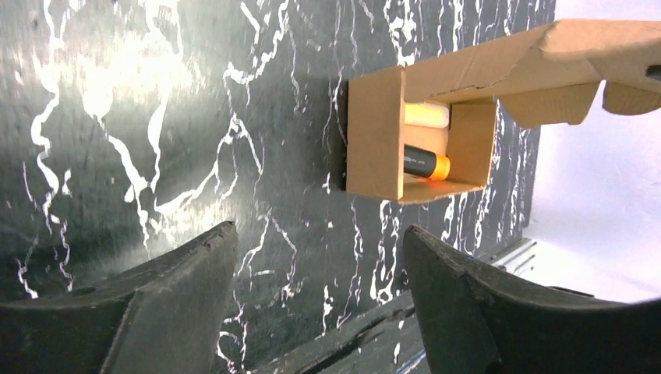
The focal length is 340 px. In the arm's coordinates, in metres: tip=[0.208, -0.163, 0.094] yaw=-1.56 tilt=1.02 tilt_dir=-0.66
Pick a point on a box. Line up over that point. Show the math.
Box: pixel (538, 69)
Spot straight below the gripper: (224, 204)
Offset right in the picture: about 0.171 m
Offset up in the picture: about 0.088 m
Picture right, in the arm's axes = (cos(yaw), sin(yaw)) = (cos(-1.56), sin(-1.56)) = (0.011, -1.000)
Picture up, in the arm's axes = (-sin(yaw), cos(yaw)) = (1.000, 0.011)
Move = offset right * picture right + offset up * picture up = 0.171 * (0.011, -1.000) + 0.088 * (1.000, 0.011) = (0.090, -0.170) m
Goal = tip + move = (0.208, -0.163) + (0.090, -0.170) = (0.298, -0.333) m
Length of the move = sqrt(0.090^2 + (-0.170)^2) = 0.192 m
Lined up before the move (within 0.02 m)? 0.192 >= 0.02, so no
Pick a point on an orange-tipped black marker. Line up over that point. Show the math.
Orange-tipped black marker: pixel (425, 164)
Spot straight below the gripper: (224, 204)
Offset right in the picture: about 0.203 m
Offset up in the picture: about 0.017 m
Picture right, in the arm's axes = (cos(yaw), sin(yaw)) = (cos(-1.56), sin(-1.56)) = (0.011, -1.000)
Picture up, in the arm's axes = (-sin(yaw), cos(yaw)) = (1.000, 0.011)
Move = offset right * picture right + offset up * picture up = 0.203 * (0.011, -1.000) + 0.017 * (1.000, 0.011) = (0.019, -0.203) m
Goal = tip + move = (0.208, -0.163) + (0.019, -0.203) = (0.227, -0.366) m
Length of the move = sqrt(0.019^2 + (-0.203)^2) = 0.204 m
Lined up before the move (within 0.02 m)? 0.204 >= 0.02, so no
